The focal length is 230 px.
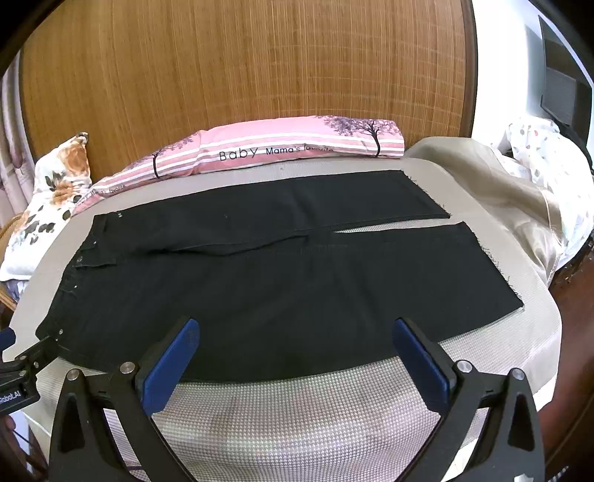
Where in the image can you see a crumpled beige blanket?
(493, 185)

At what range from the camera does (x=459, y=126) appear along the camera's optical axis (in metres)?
0.547

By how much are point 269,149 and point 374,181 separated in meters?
0.249

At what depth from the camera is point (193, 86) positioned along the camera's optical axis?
1.646ft

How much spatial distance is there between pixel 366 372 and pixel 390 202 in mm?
304

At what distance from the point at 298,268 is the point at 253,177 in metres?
0.295

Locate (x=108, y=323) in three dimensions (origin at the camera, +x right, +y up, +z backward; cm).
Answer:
(-24.9, -9.6, -21.7)

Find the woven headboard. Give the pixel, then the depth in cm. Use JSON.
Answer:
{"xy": [241, 66], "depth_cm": 48.2}

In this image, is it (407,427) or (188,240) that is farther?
(188,240)

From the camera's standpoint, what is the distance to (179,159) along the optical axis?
48.9 centimetres

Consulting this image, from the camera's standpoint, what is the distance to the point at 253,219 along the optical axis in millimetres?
360

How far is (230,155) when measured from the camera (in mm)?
494

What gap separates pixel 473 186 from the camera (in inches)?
19.99

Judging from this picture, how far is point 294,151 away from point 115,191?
0.538 m

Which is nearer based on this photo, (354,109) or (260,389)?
(260,389)

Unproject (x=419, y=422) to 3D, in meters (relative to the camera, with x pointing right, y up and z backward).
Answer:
(0.110, -0.153, -0.139)

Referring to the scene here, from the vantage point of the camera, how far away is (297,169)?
49.9 cm

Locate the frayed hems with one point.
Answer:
(493,259)

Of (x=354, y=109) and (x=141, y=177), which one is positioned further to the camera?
(x=354, y=109)

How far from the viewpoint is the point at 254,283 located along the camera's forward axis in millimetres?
269
